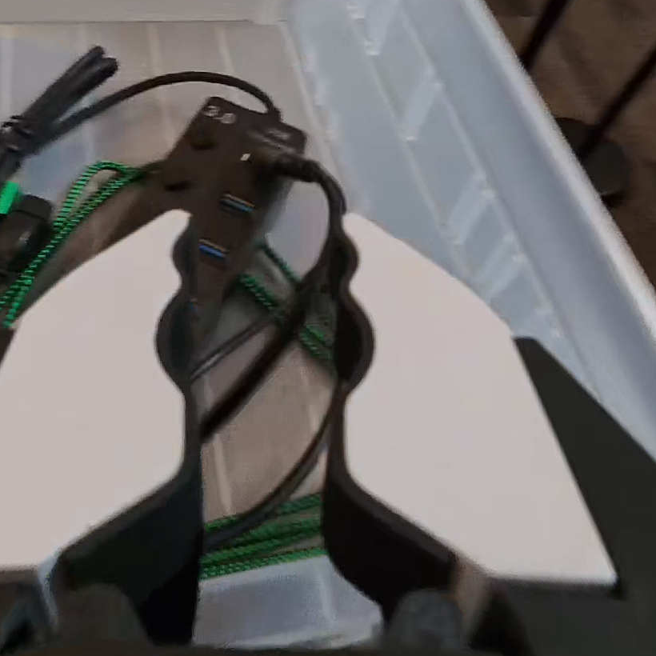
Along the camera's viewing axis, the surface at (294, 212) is 27.1 centimeters out.
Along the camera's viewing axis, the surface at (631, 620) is 6.7 centimeters out.
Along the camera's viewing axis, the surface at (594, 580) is 7.0 centimeters out.
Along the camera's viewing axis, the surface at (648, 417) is 15.3 centimeters out.
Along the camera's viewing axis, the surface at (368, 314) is 10.1 centimeters out.
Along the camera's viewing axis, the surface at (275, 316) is 23.0 centimeters out.
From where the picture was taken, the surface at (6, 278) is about 20.8 centimeters away.
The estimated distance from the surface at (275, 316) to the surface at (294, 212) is 6.1 centimeters.
